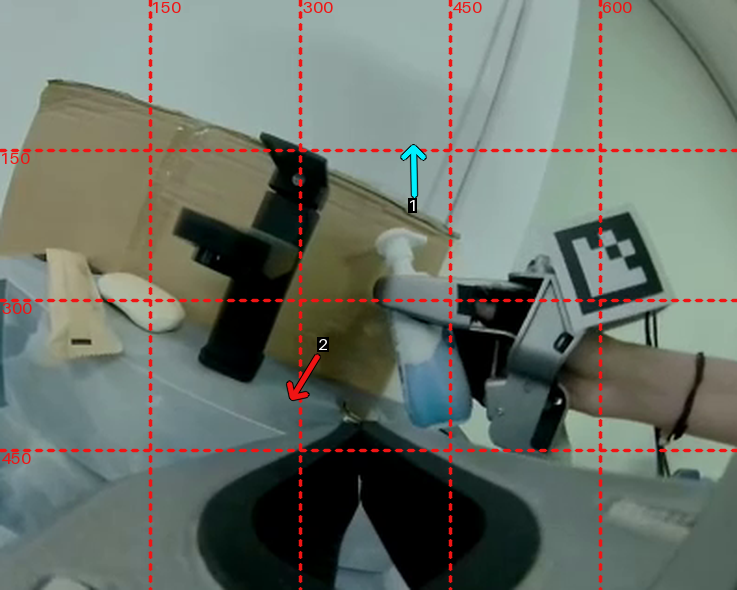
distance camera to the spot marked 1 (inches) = 12.1
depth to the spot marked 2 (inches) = 8.7
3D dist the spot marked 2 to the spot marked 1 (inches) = 11.8
